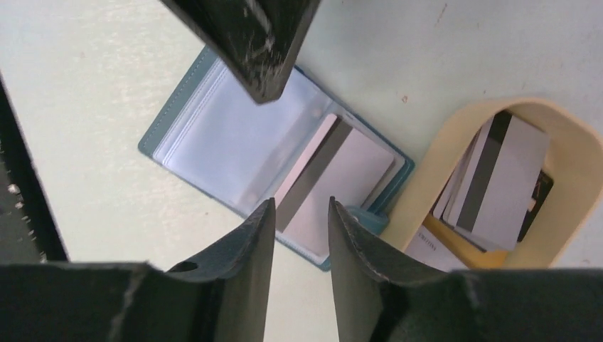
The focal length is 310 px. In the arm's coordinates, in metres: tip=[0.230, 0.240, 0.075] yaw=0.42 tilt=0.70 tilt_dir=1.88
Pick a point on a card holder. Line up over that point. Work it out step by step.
Card holder: pixel (227, 142)
Where the gripper would land: (293, 180)
Error right in the picture ~ -0.041 m
Error up in the picture ~ 0.025 m
Picture right, in the arm's axes = (cos(yaw), sin(yaw)) = (cos(0.42), sin(0.42)) = (0.913, 0.408)
Picture up, in the arm's axes = (-sin(yaw), cos(yaw)) = (-0.408, 0.913)
Move = error right * picture right + error up * picture up = -0.041 * (0.913, 0.408) + 0.025 * (-0.408, 0.913) = (-0.048, 0.006) m
Goal = tip + move = (0.230, 0.240) + (-0.048, 0.006) = (0.182, 0.246) m
Length of the move = sqrt((-0.048)**2 + 0.006**2) = 0.048 m
Lined up before the move (within 0.02 m)? 0.048 >= 0.02, so no
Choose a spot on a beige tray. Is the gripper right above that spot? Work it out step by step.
Beige tray: pixel (574, 154)
Where the gripper would land: (293, 180)
Error right in the picture ~ 0.185 m
Error up in the picture ~ 0.018 m
Picture right, in the arm's axes = (cos(yaw), sin(yaw)) = (cos(0.42), sin(0.42)) = (0.913, 0.408)
Picture up, in the arm's axes = (-sin(yaw), cos(yaw)) = (-0.408, 0.913)
Move = error right * picture right + error up * picture up = 0.185 * (0.913, 0.408) + 0.018 * (-0.408, 0.913) = (0.162, 0.092) m
Goal = tip + move = (0.230, 0.240) + (0.162, 0.092) = (0.392, 0.332) m
Length of the move = sqrt(0.162**2 + 0.092**2) = 0.186 m
Lined up (within 0.02 m)? 0.186 >= 0.02, so no
